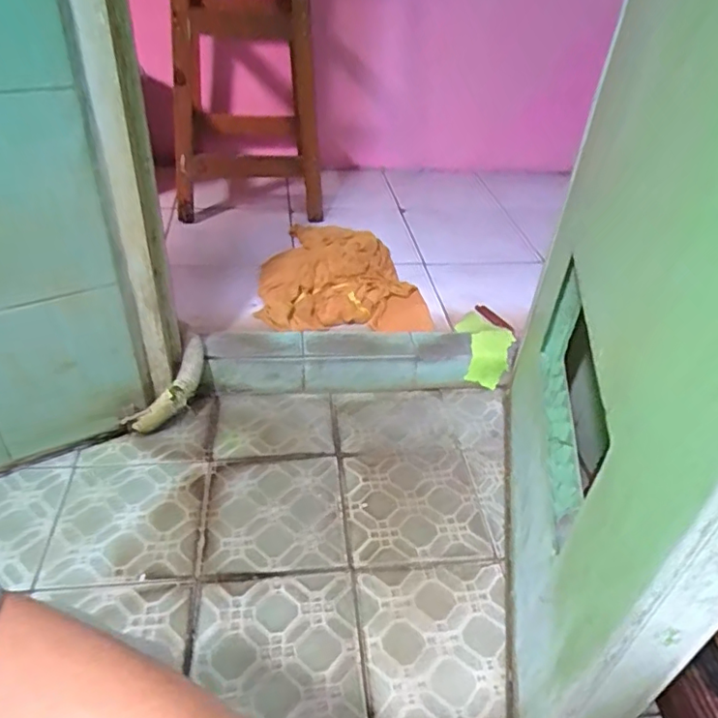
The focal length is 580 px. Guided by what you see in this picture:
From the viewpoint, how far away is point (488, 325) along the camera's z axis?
3.879ft

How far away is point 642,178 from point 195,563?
69.4 centimetres

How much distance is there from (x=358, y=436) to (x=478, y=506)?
227mm

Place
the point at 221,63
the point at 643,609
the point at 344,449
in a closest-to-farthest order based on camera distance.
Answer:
1. the point at 643,609
2. the point at 344,449
3. the point at 221,63

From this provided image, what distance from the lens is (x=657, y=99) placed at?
0.50 metres

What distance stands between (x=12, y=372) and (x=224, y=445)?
32.6 centimetres

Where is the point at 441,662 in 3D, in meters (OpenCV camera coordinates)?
(0.099, 0.361, 0.687)

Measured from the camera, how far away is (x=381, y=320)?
1185mm

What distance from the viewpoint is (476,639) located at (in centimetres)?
71.0

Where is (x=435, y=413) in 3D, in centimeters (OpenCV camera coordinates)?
(13.7, 9.8, 103.0)

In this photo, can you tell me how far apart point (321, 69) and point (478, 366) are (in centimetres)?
101.9

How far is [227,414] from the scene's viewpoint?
1010 millimetres

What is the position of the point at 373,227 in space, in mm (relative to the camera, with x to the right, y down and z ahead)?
(40, -371, 1632)

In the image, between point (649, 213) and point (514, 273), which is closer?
point (649, 213)

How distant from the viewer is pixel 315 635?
70.6 centimetres

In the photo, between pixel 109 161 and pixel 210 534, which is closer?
pixel 109 161

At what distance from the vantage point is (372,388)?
41.84 inches

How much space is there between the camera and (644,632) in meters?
0.36

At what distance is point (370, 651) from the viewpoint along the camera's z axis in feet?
2.27

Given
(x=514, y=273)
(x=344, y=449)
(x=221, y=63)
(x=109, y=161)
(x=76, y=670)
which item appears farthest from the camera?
(x=221, y=63)

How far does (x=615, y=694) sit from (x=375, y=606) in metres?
0.38

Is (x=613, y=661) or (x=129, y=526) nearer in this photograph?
(x=613, y=661)

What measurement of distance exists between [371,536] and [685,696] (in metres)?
0.40
